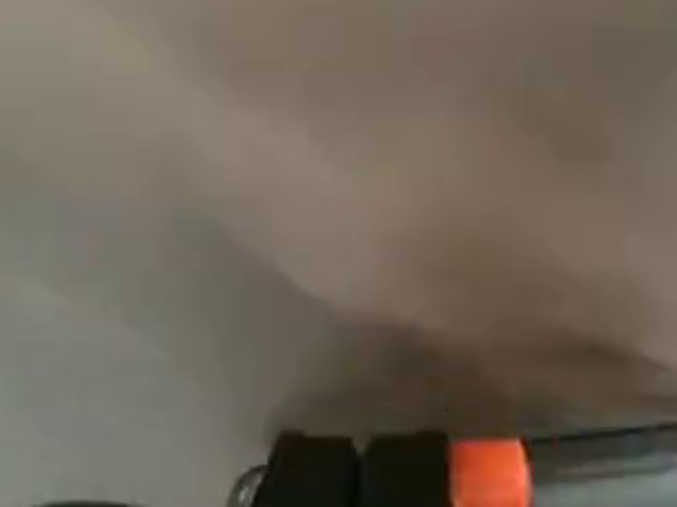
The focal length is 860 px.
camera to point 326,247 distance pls 18 centimetres or so.
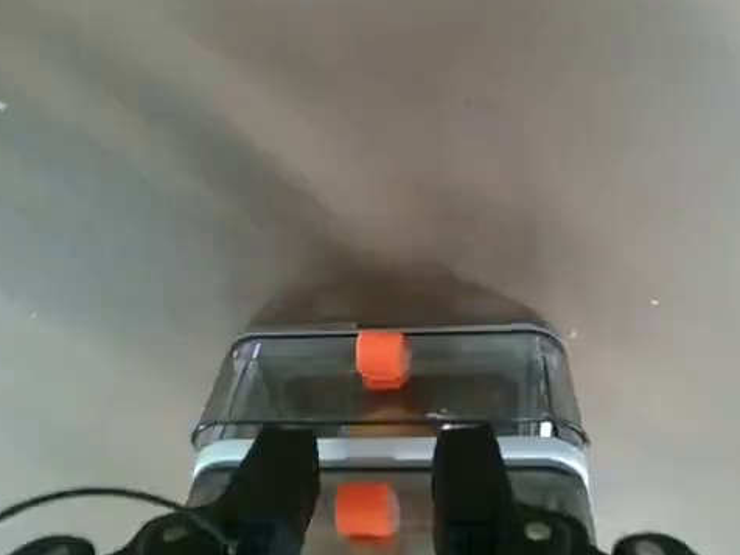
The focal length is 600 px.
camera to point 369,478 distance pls 18 centimetres or so.
